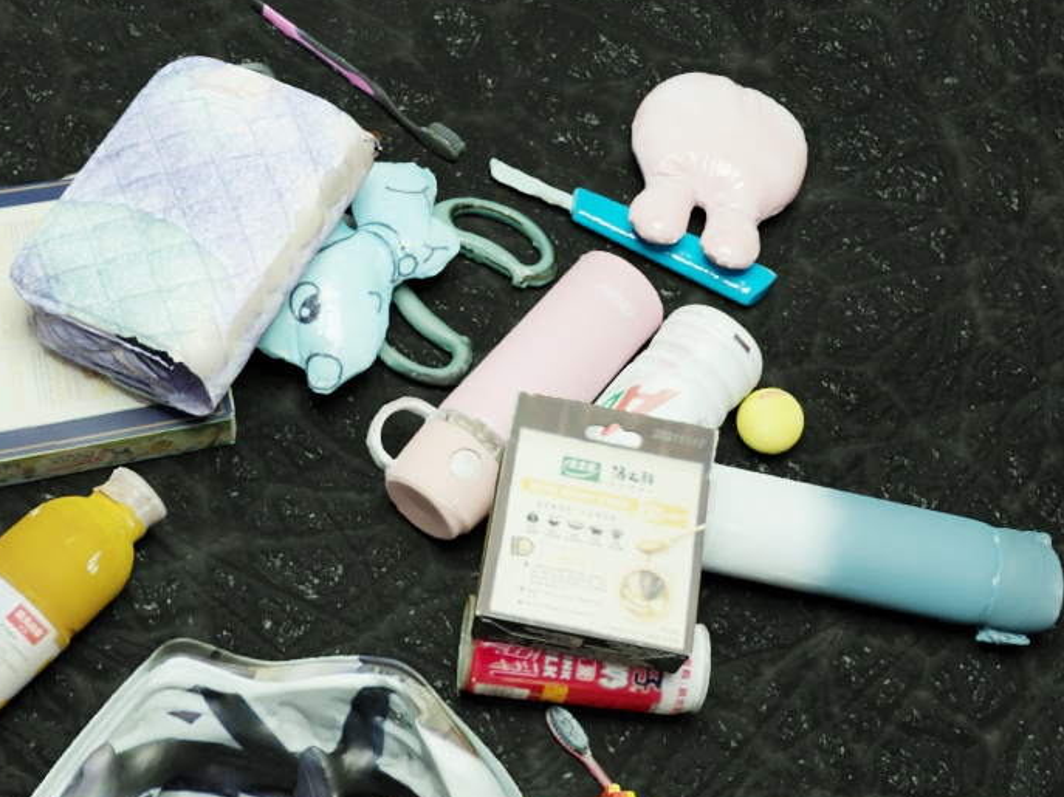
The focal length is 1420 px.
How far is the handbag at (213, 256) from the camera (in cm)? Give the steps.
Edge pixels: (275, 78), (87, 369)
Physical size parallel to the image plane ≈ 19.6 cm
Apparent size = √((275 − 87)² + (369 − 78)²) = 346 px
Depth = focal length × physical size ÷ apparent size = 1420 × 19.6 ÷ 346 = 80.4 cm
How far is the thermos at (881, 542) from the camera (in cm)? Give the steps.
Edge pixels: (706, 519), (1063, 597)
Physical size parallel to the image plane ≈ 21.3 cm
Apparent size = √((1063 − 706)² + (597 − 519)²) = 365 px
Depth = focal length × physical size ÷ apparent size = 1420 × 21.3 ÷ 365 = 82.9 cm
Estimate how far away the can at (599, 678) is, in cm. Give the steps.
Edge pixels: (459, 643), (710, 675)
Physical size parallel to the image plane ≈ 13.9 cm
Apparent size = √((710 − 459)² + (675 − 643)²) = 253 px
Depth = focal length × physical size ÷ apparent size = 1420 × 13.9 ÷ 253 = 78.0 cm
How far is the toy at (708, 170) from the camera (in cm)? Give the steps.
Edge pixels: (723, 76), (723, 267)
Physical size parallel to the image plane ≈ 12.7 cm
Apparent size = 267 − 76 = 191 px
Depth = focal length × physical size ÷ apparent size = 1420 × 12.7 ÷ 191 = 94.4 cm
